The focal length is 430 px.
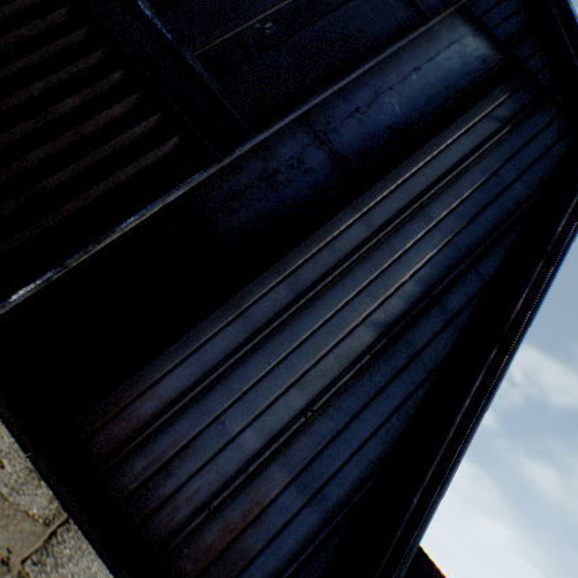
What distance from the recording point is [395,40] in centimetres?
778

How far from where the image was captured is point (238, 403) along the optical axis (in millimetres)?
6169

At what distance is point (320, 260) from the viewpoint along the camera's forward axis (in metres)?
6.83

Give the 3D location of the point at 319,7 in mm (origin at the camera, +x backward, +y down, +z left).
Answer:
(-7762, -5307, -572)

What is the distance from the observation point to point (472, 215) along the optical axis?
758 cm

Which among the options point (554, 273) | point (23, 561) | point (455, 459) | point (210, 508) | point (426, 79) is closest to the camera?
point (23, 561)

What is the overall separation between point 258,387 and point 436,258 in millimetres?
3611

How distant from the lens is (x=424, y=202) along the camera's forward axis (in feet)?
24.4

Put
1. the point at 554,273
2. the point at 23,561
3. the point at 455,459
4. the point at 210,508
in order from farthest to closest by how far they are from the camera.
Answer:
the point at 554,273, the point at 455,459, the point at 210,508, the point at 23,561

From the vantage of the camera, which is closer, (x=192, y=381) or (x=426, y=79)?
(x=192, y=381)

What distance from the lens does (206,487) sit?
5887mm

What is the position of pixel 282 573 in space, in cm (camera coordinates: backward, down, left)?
(-590, 369, 9)

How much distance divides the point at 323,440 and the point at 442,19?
8.18 m

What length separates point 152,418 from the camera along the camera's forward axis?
5897 mm

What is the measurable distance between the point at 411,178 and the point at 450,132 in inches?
51.5

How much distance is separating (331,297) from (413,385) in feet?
5.93

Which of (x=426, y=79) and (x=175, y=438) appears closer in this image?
(x=175, y=438)

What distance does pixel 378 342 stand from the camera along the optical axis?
22.2 feet

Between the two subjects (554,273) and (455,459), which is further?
(554,273)

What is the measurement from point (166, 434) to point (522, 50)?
31.9 feet

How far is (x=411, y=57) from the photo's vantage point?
314 inches

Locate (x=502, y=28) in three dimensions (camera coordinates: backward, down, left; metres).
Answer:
(-8.61, -5.32, -4.35)

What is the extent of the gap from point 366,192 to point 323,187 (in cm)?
76
